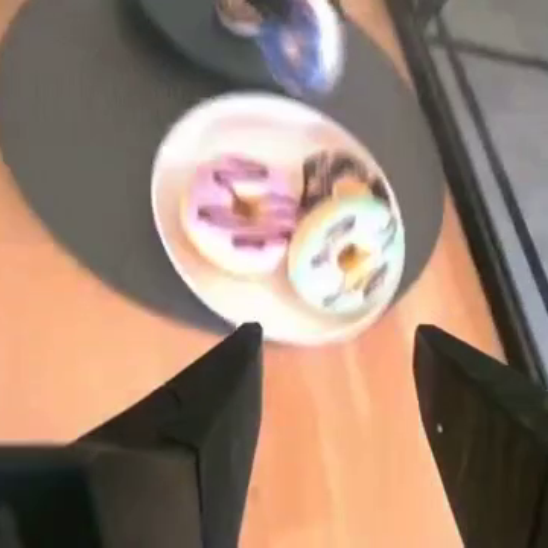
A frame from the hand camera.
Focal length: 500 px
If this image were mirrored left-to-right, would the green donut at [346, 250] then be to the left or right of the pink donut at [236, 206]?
Left

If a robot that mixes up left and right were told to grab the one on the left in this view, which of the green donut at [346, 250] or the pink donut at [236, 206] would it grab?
The green donut

